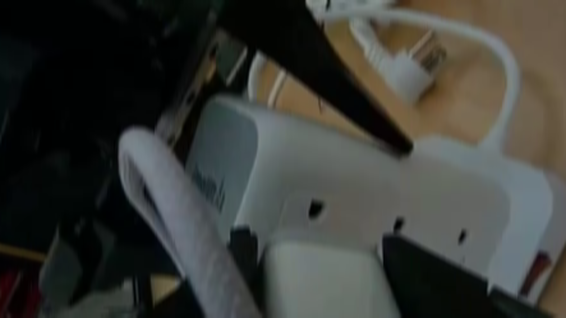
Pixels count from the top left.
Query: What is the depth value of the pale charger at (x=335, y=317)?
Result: 7.0 centimeters.
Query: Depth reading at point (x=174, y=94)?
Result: 13.7 centimeters.
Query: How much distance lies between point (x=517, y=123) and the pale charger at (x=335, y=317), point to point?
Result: 19.0 centimeters.
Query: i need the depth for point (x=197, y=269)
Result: 6.3 centimeters.
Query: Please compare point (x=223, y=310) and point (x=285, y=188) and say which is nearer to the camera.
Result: Point (x=223, y=310).
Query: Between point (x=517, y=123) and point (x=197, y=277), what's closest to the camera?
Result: Point (x=197, y=277).
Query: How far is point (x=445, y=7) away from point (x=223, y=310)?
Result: 28.0 centimeters.
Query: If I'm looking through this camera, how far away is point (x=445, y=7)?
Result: 28.4 centimeters.
